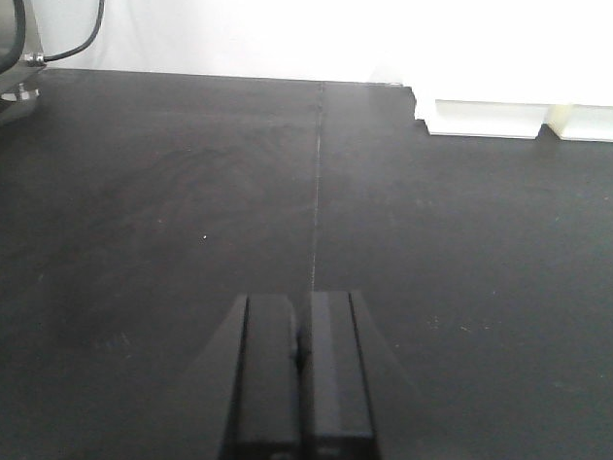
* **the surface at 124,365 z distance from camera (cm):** 29
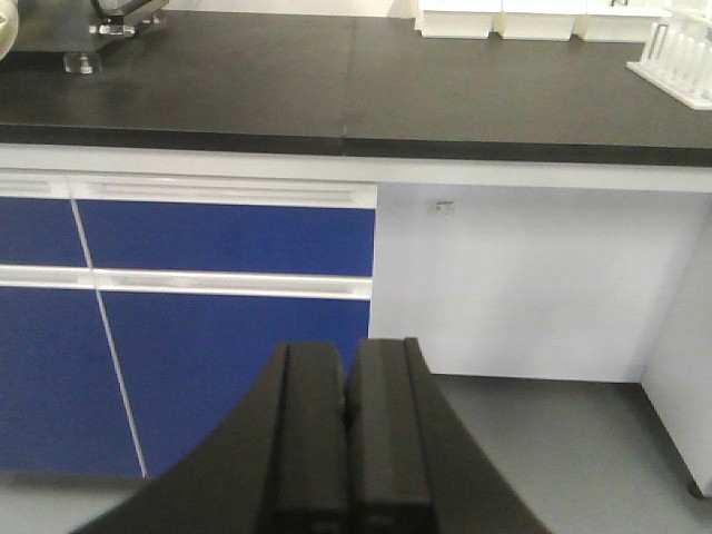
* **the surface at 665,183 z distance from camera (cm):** 65
